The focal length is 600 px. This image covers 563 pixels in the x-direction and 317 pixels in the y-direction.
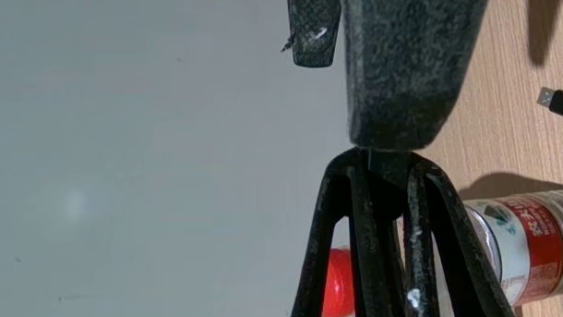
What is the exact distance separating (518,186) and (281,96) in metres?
0.217

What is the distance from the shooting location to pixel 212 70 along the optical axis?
0.511 m

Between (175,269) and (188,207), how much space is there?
0.049 m

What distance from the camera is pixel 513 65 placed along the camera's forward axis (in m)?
0.463

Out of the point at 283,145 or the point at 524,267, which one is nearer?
the point at 524,267

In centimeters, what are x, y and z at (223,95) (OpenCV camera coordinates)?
(-4.7, -5.2, 51.2)

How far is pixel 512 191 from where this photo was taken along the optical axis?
46.5 cm

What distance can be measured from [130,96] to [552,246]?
1.048 feet

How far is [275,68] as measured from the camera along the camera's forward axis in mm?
542

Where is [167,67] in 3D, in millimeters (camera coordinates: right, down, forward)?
(-89, -71, 490)

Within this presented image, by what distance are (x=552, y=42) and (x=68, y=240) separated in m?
0.377

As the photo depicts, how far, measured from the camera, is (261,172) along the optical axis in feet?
1.698

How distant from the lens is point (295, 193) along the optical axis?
1.741ft

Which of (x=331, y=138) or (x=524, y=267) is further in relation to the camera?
(x=331, y=138)

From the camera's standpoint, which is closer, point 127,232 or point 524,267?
point 524,267

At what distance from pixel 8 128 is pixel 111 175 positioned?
0.243ft

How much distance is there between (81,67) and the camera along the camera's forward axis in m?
0.454

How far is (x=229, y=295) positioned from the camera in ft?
1.579

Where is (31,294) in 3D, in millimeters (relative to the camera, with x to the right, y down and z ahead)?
(-167, 92, 410)

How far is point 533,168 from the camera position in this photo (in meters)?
0.447

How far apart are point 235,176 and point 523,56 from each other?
25.0cm
